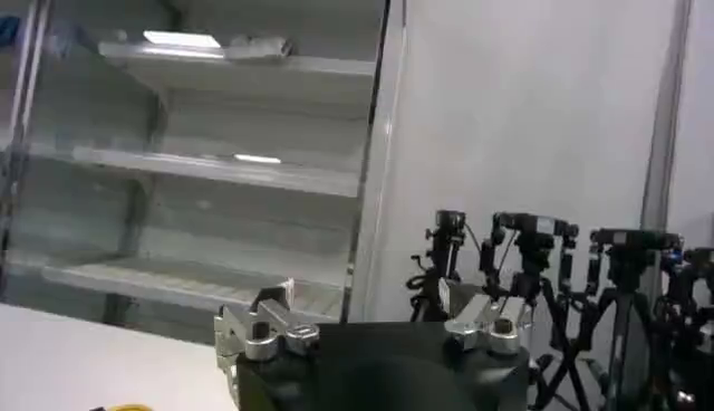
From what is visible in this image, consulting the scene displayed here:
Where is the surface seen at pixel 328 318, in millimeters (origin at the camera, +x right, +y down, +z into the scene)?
(-84, 271, 946)

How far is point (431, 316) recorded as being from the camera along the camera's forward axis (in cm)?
99.1

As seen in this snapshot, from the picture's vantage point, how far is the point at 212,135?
1452 mm

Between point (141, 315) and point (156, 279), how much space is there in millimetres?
393

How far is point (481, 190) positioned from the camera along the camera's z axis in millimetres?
1487

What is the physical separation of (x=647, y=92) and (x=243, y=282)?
168.9cm

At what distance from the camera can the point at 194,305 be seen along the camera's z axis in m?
1.003

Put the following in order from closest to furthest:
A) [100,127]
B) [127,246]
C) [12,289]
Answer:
[12,289], [100,127], [127,246]

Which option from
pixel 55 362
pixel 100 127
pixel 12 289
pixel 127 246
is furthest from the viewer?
pixel 127 246

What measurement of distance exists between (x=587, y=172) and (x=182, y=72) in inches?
60.33

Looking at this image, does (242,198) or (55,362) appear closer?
(55,362)

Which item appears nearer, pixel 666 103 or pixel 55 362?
pixel 55 362

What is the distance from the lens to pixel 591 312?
3.757 feet

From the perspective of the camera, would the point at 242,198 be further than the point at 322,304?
Yes

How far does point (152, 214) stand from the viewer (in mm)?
1437

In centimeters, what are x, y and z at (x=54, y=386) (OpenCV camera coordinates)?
(-31.5, 17.8, 37.5)

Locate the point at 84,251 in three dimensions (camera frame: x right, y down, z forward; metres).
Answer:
(-0.926, 0.131, 1.221)

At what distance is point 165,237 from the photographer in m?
1.422

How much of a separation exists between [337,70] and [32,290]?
3.569ft

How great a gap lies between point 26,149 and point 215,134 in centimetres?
58.3

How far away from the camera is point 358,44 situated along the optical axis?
1.439 metres

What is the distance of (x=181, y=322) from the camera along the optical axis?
136.7 centimetres

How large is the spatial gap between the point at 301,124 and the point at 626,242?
1135mm
